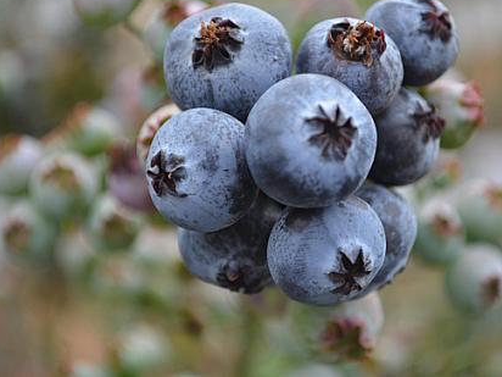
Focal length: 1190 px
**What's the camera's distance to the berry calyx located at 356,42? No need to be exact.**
0.15 meters.

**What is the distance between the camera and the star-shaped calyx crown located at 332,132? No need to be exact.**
0.14 meters.

